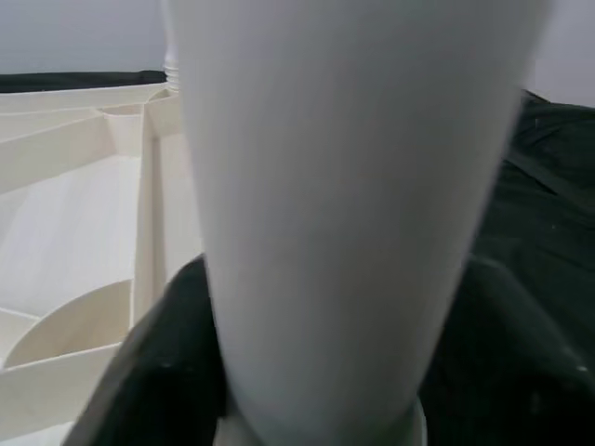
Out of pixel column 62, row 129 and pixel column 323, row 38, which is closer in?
pixel column 323, row 38
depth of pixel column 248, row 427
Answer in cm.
6.1 centimeters
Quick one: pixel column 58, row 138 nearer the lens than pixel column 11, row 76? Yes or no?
yes
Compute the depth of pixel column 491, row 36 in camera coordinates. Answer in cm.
4.2 centimeters
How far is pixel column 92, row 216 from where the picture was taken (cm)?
21.9 centimeters
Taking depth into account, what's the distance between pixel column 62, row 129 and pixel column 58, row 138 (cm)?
0.9 centimeters
